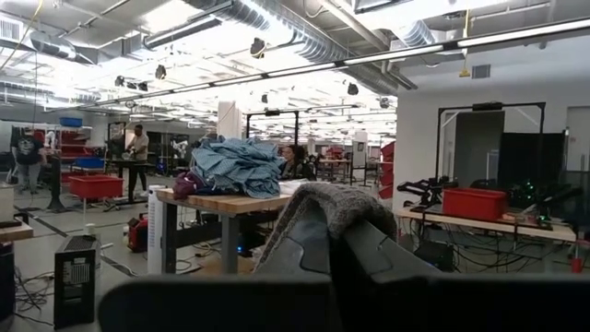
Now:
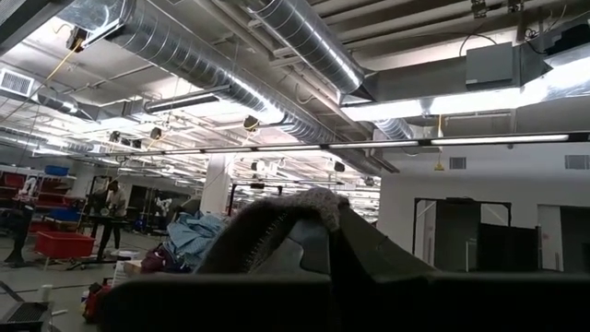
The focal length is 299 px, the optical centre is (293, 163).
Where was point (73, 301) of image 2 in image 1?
[116, 236]
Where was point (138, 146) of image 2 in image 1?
[145, 89]
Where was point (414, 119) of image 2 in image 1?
[436, 23]
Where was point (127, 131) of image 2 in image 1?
[131, 75]
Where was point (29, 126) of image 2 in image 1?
[32, 80]
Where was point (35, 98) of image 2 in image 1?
[29, 43]
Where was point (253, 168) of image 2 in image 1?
[264, 100]
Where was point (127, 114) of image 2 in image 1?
[127, 53]
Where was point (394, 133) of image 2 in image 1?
[414, 41]
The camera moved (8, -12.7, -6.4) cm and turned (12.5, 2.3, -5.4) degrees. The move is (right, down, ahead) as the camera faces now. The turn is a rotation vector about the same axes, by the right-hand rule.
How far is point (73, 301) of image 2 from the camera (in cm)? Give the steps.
Same point in image 1: (116, 236)
Lens distortion: small
Without the rotation = (116, 236) rotated by (-12.5, -2.3, 5.4) degrees = (75, 293)
Parallax in y = 293 − 301 = -8 px, too small to triangulate
Depth ≈ 377.0 cm
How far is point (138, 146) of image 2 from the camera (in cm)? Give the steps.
Same point in image 1: (145, 89)
Lens distortion: small
Without the rotation = (145, 89) rotated by (-12.5, -2.3, 5.4) degrees = (140, 141)
Parallax in y = 141 − 146 = -5 px, too small to triangulate
Depth ≈ 586.0 cm
